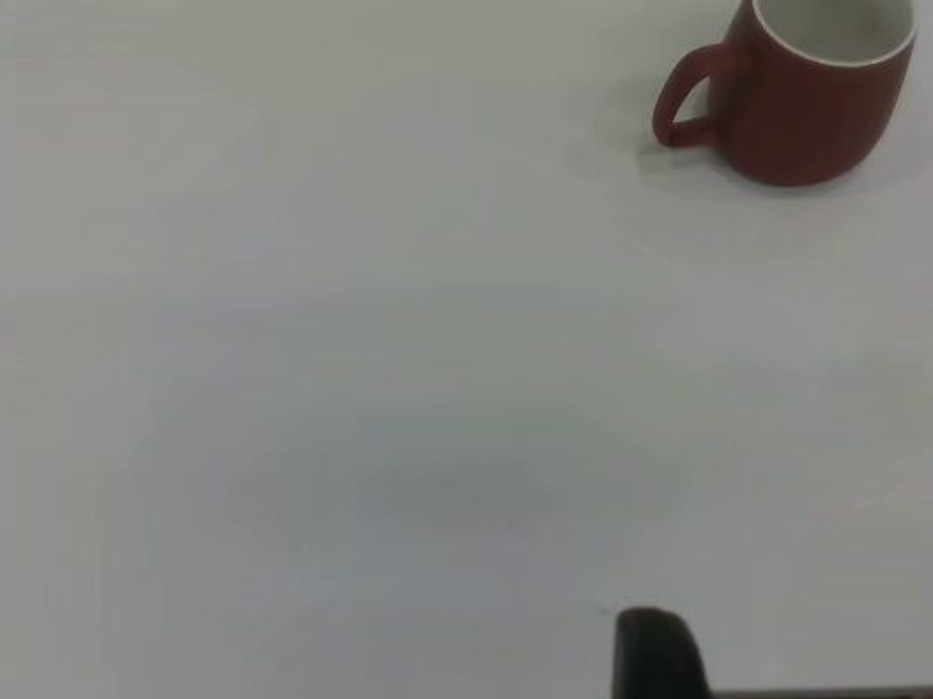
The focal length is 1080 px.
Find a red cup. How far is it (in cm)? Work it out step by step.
Pixel: (806, 91)
Opposite edges: (661, 93), (900, 93)
Span in pixels = 900 - 661 = 239 px
True span ≈ 11.1 cm
Distance = focal length · true span / span in pixels = 1080 · 11.1 / 239 = 50.2 cm
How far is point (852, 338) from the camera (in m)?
0.536
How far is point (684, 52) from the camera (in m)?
0.611
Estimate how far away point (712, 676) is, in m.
0.465
